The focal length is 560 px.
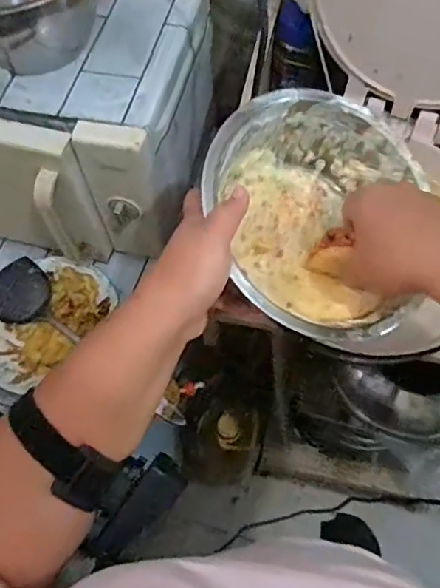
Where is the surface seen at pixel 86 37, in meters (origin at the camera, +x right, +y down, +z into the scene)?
(-0.161, -0.311, 0.665)

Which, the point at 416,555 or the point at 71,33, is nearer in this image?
the point at 71,33

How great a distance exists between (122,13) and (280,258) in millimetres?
424

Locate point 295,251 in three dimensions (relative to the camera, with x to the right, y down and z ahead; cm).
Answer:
(6.6, -3.8, 48.5)

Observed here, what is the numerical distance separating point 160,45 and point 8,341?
428mm

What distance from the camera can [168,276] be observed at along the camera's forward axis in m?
0.379

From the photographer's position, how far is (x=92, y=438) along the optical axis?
1.195 ft

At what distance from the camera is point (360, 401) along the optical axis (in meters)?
0.897

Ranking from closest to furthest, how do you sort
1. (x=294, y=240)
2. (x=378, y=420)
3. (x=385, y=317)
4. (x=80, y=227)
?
(x=385, y=317)
(x=294, y=240)
(x=80, y=227)
(x=378, y=420)

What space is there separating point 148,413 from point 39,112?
0.403m

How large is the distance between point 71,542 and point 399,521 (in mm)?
1213

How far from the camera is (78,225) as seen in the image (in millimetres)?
717

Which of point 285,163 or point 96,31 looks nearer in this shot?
point 285,163

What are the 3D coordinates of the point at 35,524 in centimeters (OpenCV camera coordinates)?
(-11.9, 14.8, 36.9)

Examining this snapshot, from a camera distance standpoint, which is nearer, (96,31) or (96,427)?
(96,427)

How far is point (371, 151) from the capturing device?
19.60 inches

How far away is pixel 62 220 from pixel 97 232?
0.052m

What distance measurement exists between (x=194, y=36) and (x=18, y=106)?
0.239m

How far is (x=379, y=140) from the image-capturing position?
1.587ft

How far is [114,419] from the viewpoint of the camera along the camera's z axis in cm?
37.2

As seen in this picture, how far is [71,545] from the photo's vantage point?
0.387m

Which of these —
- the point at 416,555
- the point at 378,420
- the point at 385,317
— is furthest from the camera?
the point at 416,555

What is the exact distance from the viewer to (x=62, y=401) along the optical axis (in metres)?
0.360
